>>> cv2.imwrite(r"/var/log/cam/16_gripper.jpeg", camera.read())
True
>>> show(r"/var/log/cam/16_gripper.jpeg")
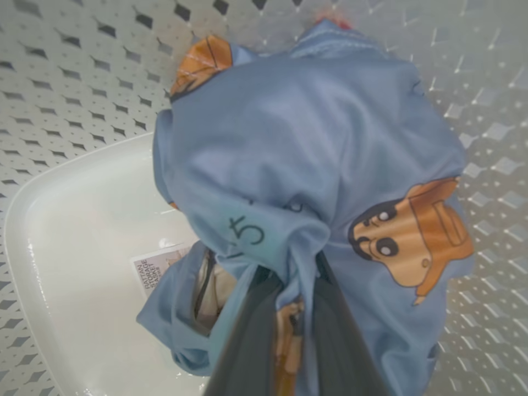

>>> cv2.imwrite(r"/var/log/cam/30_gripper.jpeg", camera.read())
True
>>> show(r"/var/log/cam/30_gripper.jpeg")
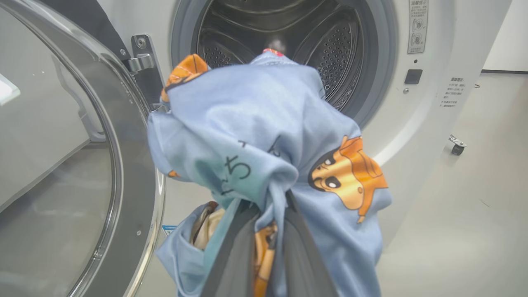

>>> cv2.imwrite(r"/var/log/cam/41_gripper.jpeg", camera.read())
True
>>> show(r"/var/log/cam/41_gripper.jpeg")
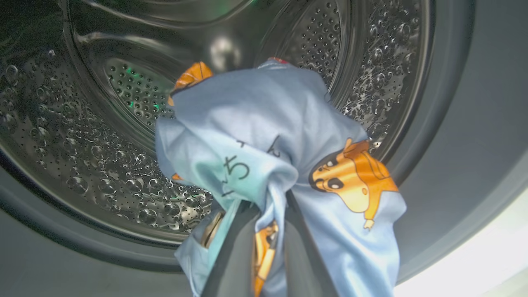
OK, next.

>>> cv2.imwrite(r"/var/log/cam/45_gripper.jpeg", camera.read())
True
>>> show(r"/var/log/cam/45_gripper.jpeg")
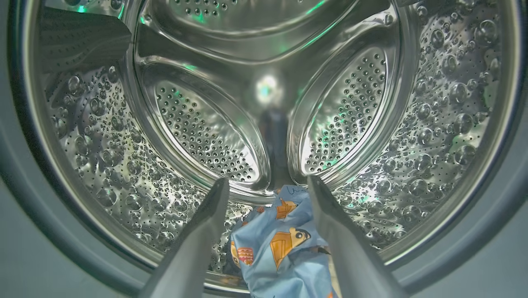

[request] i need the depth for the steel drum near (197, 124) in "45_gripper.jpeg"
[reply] Looking through the camera, the steel drum near (197, 124) in "45_gripper.jpeg" is about 40.6 centimeters away.
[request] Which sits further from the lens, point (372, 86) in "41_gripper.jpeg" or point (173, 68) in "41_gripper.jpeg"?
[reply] Of point (173, 68) in "41_gripper.jpeg" and point (372, 86) in "41_gripper.jpeg", the one farther from the camera is point (173, 68) in "41_gripper.jpeg".
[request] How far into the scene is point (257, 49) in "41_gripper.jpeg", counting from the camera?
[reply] Point (257, 49) in "41_gripper.jpeg" appears at a camera distance of 36.1 centimeters.
